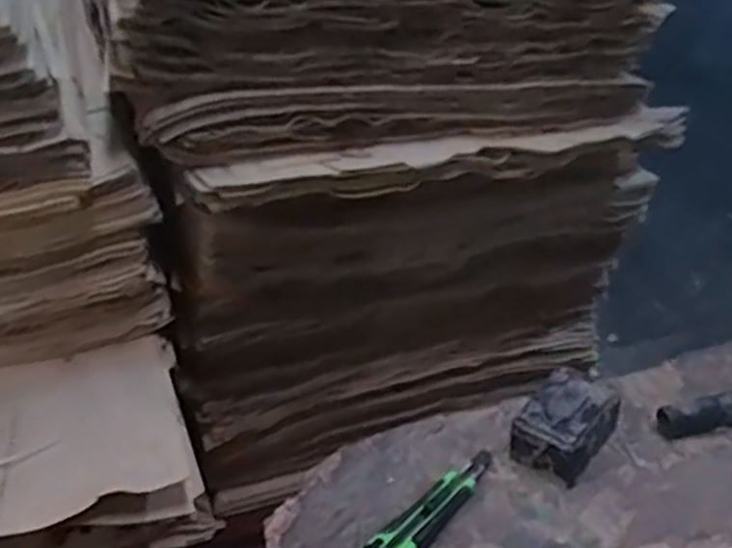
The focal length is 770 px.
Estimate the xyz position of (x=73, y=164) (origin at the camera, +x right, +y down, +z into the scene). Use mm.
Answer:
(-376, -142, 1010)

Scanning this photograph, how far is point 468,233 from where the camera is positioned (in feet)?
4.269

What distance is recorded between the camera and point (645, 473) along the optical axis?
30.65 inches

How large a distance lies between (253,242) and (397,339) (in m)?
0.380

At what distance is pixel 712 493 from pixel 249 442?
33.95 inches

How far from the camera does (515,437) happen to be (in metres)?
0.785

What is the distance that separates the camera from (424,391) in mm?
1523

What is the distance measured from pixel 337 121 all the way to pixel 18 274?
493 millimetres

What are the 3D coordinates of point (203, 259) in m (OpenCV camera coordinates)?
(-0.240, -0.022, 1.150)

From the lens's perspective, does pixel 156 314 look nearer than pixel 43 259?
No

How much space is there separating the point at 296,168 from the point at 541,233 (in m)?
0.493

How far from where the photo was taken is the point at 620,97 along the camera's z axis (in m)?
1.263

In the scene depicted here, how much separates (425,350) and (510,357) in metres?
0.207

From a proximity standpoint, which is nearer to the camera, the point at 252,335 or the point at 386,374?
the point at 252,335

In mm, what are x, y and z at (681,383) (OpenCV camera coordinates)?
(376, 131, 898)

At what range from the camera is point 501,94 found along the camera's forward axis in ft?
3.916

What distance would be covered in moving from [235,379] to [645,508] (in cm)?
75.9

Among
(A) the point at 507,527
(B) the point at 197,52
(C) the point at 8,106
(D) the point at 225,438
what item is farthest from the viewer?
(D) the point at 225,438

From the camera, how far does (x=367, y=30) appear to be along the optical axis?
1.101m

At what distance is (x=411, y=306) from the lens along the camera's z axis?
136.2 centimetres

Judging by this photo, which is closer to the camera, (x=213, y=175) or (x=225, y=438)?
(x=213, y=175)

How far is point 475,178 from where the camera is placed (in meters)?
1.218

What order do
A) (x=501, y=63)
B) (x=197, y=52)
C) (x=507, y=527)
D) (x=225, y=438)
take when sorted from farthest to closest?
(x=225, y=438) > (x=501, y=63) > (x=197, y=52) > (x=507, y=527)
